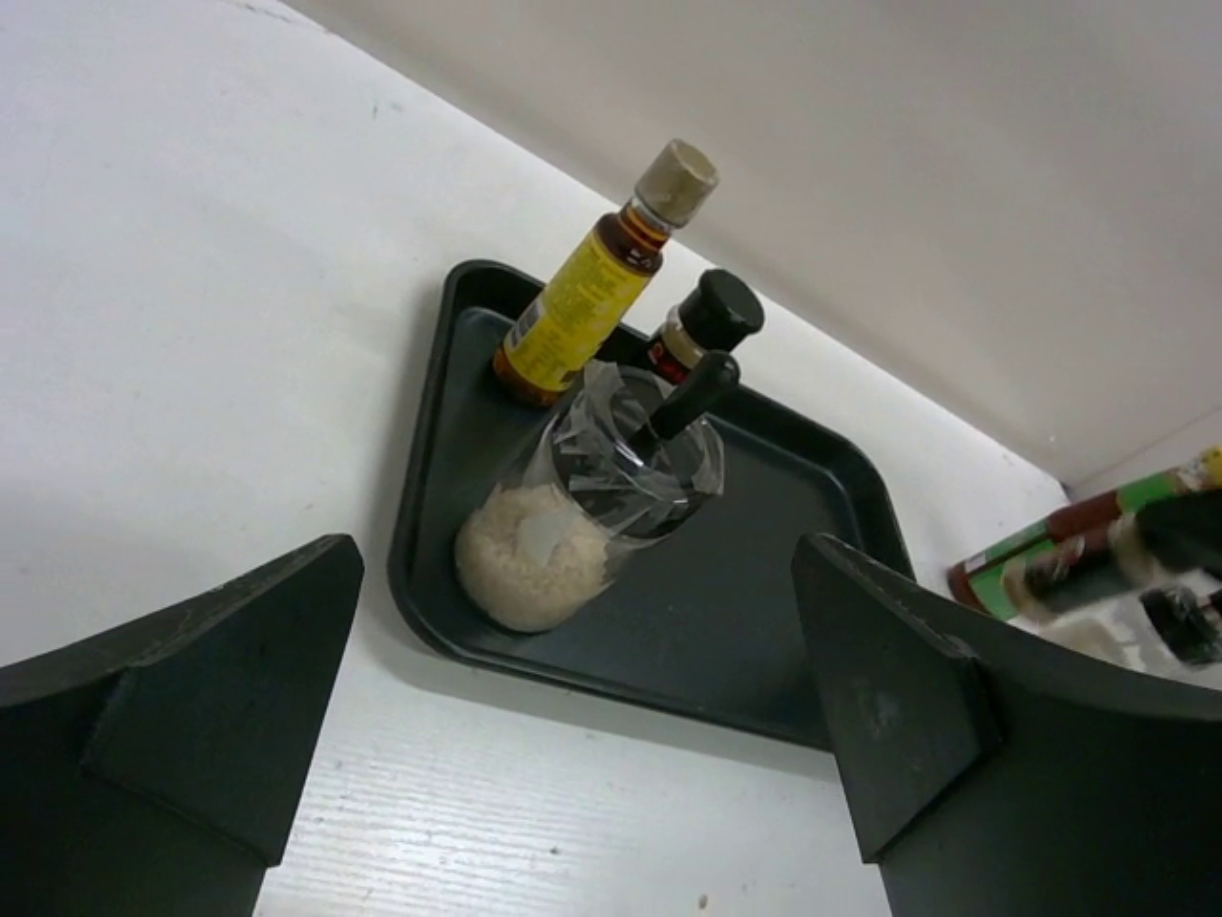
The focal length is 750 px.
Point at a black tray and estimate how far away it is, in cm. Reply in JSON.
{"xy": [694, 635], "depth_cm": 37.7}
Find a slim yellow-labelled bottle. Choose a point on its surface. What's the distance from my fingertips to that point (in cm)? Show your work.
Where the fingertips would meet: pixel (573, 552), depth ≈ 14.9 cm
Slim yellow-labelled bottle: pixel (562, 329), depth ≈ 36.5 cm
Forward = object depth − fingertip depth = 36.5 − 14.9 = 21.6 cm
Right of the fingertips ≈ -1.2 cm
Down from the fingertips ≈ -8.5 cm
Distance = √(forward² + right² + down²) = √(21.6² + (-1.2)² + (-8.5)²) = 23.2 cm
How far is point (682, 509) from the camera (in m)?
0.256
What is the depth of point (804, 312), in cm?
71.3
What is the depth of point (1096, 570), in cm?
44.9
